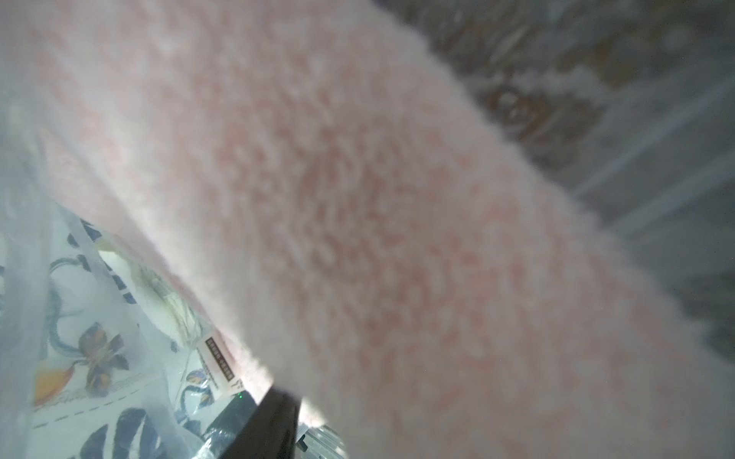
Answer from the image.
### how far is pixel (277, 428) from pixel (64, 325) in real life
Around 62.3 cm.

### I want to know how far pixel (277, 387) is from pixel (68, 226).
Around 62.6 cm.

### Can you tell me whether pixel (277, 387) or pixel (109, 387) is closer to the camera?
Pixel (277, 387).

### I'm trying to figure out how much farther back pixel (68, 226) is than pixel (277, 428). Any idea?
Around 39.2 cm.

